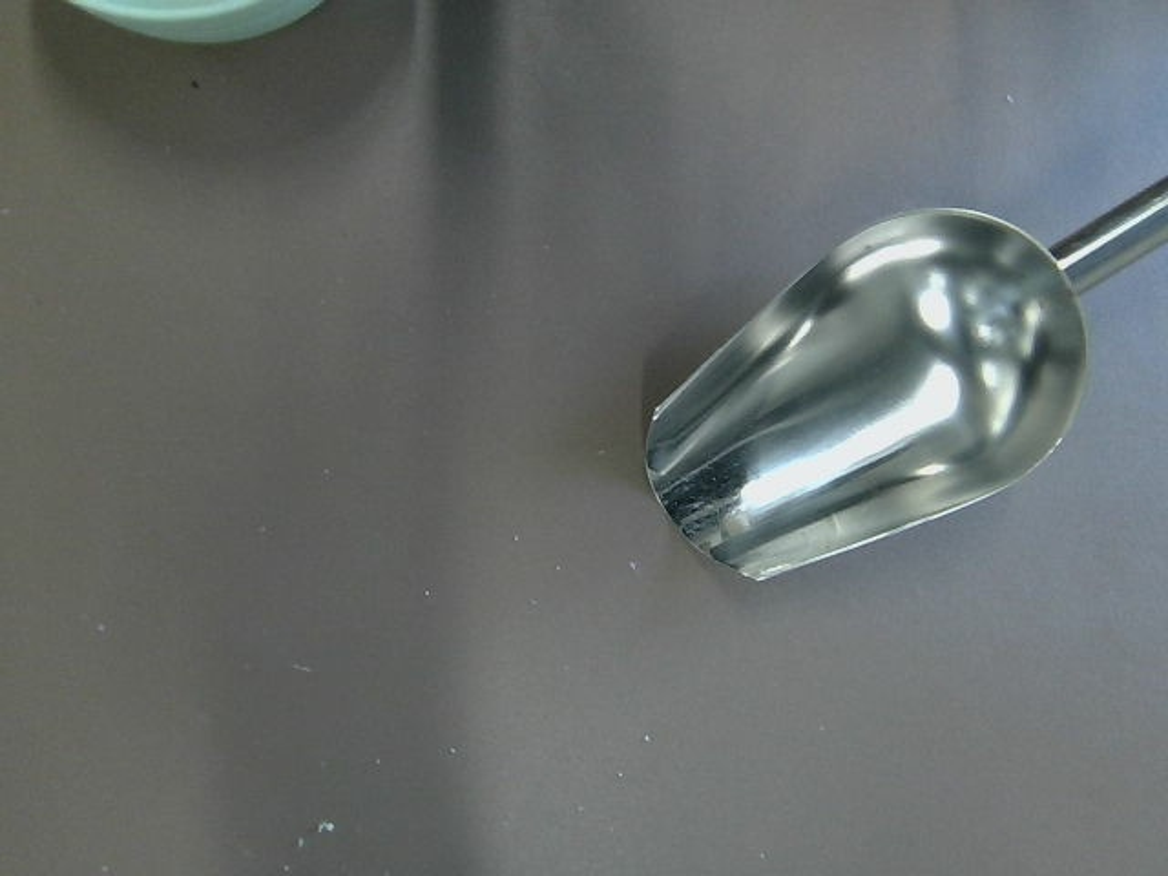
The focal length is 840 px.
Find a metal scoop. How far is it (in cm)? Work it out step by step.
Pixel: (906, 382)
Edges: (871, 228), (972, 500)
Apparent span = sqrt((972 - 871)^2 + (500 - 228)^2) = 290 px
Physical span: about 9.7 cm
Depth = focal length * physical span / apparent span = 840 * 9.7 / 290 = 28.1 cm
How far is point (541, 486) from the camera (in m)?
0.308
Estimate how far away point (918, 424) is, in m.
0.289
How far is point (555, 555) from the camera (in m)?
0.308
